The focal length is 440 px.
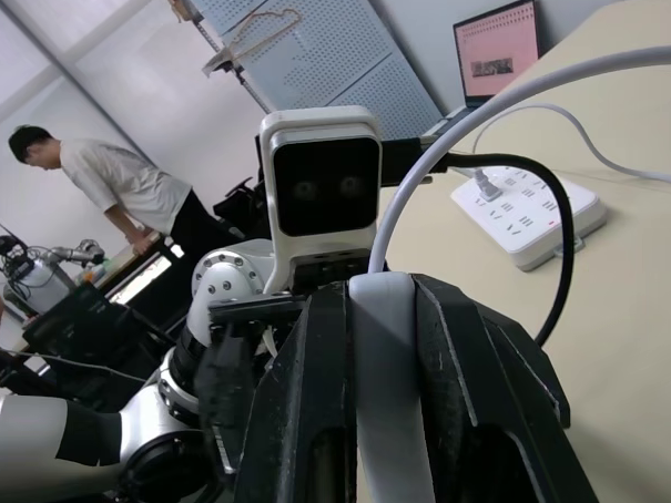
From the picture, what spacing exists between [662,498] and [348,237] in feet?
0.661

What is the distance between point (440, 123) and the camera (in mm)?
1143

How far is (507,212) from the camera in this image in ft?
1.326

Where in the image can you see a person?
(131, 188)

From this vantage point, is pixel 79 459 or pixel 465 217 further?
pixel 465 217

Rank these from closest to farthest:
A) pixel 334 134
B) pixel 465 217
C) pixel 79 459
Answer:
pixel 334 134 < pixel 79 459 < pixel 465 217

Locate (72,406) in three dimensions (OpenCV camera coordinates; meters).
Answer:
(-0.184, 0.108, 0.302)

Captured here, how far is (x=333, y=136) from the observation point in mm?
153

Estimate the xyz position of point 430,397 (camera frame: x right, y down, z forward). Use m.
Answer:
(0.017, 0.026, 0.077)

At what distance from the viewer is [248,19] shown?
46.60 inches

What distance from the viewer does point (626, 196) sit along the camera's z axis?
37.3cm

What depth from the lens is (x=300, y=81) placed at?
1.273m

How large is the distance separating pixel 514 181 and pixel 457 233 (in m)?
0.086

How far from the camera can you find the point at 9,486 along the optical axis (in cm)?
26.2

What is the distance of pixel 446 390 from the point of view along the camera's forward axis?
6.8 cm

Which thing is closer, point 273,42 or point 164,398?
point 164,398

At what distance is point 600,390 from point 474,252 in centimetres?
20.4

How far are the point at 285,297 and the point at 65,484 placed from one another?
222 mm
